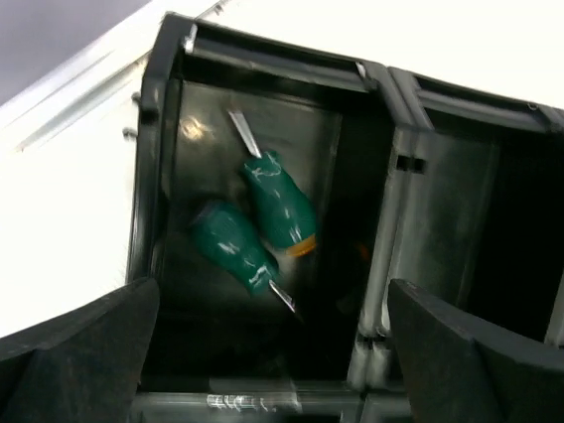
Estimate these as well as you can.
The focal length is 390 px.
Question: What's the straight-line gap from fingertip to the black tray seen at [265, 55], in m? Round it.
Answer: 0.12

